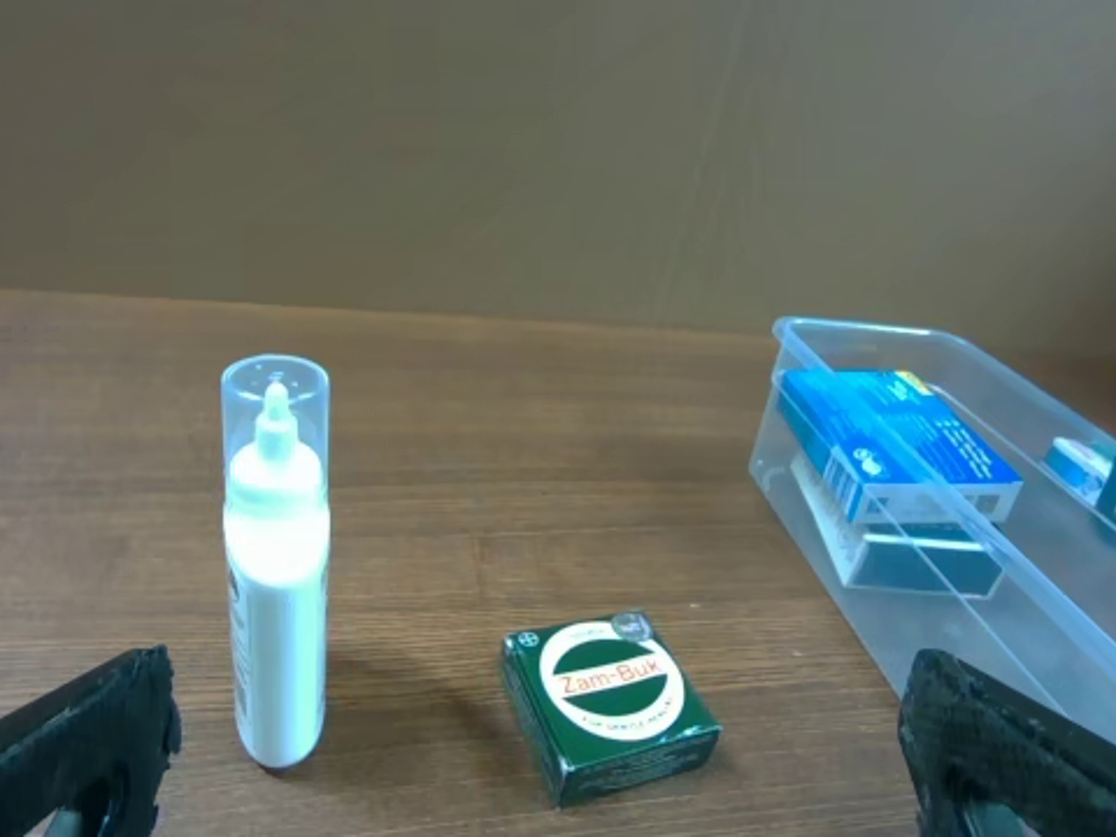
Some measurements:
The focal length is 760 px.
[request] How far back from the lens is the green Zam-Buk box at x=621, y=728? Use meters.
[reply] 0.268
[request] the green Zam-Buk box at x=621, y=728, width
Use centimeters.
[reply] 6.5
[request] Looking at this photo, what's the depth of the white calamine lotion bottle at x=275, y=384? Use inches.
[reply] 8.1
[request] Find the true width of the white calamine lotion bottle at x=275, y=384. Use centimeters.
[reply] 2.7
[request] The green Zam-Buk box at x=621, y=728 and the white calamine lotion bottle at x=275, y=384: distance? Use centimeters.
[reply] 16.8
